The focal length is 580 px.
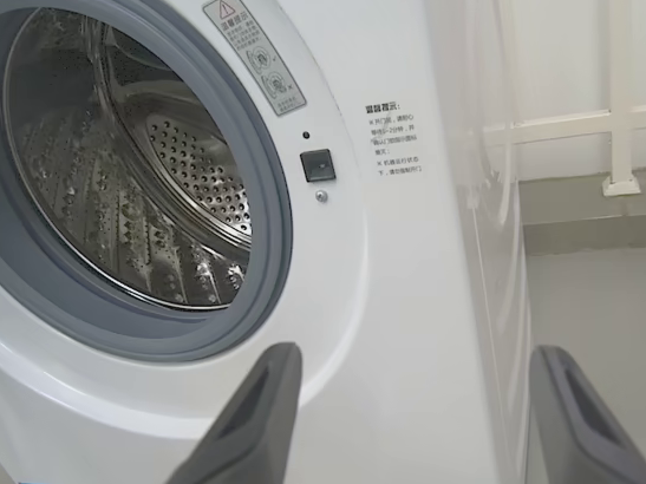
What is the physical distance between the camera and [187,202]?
2.559 ft

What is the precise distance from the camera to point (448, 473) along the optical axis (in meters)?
0.46

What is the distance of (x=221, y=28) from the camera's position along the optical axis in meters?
0.37

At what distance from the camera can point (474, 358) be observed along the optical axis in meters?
0.40

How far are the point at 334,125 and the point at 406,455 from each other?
275mm

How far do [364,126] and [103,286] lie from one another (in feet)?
1.11

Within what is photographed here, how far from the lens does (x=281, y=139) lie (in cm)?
38.9

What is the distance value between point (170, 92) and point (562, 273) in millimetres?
719

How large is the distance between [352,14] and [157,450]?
0.45 metres

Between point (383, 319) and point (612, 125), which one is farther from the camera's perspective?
point (612, 125)

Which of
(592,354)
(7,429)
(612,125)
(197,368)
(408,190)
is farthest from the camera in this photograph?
(612,125)

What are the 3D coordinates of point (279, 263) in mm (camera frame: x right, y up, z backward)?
(-32, -17, -436)

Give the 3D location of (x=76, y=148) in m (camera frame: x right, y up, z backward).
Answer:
(-0.273, 0.104, -0.679)

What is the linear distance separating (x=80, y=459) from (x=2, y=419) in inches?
3.58

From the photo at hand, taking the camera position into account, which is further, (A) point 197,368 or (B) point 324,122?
(A) point 197,368

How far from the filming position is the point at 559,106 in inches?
41.41

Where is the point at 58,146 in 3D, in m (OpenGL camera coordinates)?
(-0.274, 0.098, -0.637)

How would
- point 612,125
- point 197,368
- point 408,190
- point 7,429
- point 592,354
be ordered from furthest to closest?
point 612,125, point 592,354, point 7,429, point 197,368, point 408,190

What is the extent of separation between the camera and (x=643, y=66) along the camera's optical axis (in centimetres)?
98.1

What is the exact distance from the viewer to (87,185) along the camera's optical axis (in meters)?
0.67

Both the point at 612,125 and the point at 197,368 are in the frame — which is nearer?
the point at 197,368

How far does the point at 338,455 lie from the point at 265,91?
1.007 ft

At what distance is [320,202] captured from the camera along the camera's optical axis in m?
0.40
